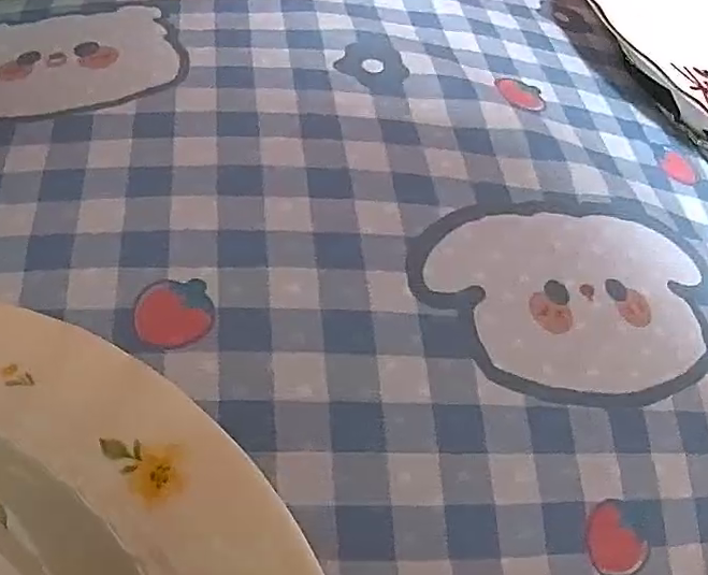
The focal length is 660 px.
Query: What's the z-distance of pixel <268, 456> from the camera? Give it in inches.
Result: Pixel <268, 456> sits about 6.4 inches away.
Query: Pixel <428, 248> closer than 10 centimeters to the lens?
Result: no
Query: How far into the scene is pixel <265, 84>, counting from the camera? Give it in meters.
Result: Close to 0.246 meters.
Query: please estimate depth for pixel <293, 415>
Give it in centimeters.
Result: Roughly 17.0 centimeters.
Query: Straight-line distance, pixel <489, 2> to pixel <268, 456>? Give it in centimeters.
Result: I'd say 27.0 centimeters.
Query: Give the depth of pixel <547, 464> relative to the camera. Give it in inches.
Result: It's roughly 7.0 inches from the lens.
